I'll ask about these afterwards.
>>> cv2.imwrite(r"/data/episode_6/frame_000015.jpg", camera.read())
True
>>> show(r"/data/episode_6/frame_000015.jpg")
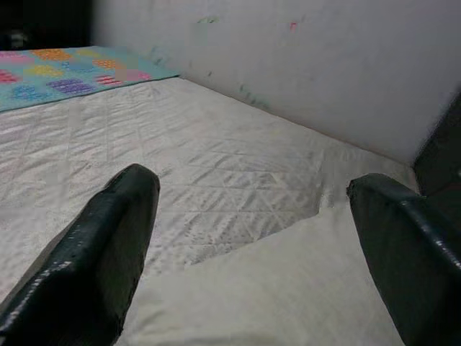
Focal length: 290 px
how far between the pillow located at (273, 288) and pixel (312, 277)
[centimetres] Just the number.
5.9
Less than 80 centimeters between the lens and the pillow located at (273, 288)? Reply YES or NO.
YES
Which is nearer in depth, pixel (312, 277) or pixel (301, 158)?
pixel (312, 277)
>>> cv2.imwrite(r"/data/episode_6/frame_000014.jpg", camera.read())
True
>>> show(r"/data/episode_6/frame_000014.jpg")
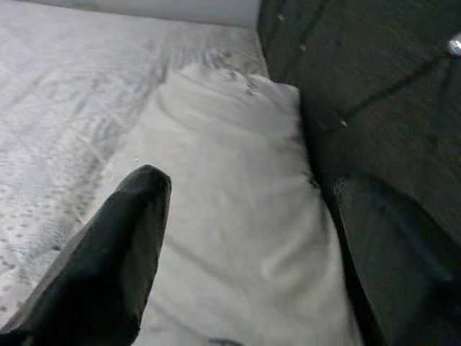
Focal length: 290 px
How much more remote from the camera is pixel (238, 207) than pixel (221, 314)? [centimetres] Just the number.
6.8
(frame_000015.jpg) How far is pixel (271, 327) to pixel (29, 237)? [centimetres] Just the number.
43.1
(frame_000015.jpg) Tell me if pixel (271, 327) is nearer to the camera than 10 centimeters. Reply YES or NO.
NO
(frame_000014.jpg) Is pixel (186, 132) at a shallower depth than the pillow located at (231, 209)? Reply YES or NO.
NO
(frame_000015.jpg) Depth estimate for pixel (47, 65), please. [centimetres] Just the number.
118.3
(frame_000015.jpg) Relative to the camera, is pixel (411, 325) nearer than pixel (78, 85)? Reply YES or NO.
YES
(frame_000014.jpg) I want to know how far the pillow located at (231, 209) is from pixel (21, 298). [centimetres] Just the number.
30.0
